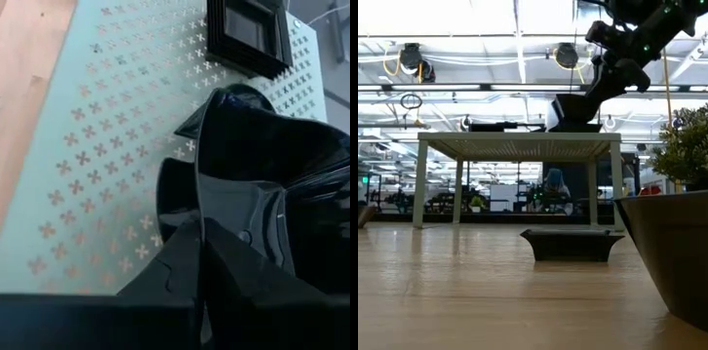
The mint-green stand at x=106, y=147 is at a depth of 0.170 metres.
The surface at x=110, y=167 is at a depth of 0.167 metres.
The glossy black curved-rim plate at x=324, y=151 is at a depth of 0.163 metres.
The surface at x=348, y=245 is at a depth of 0.157 metres.
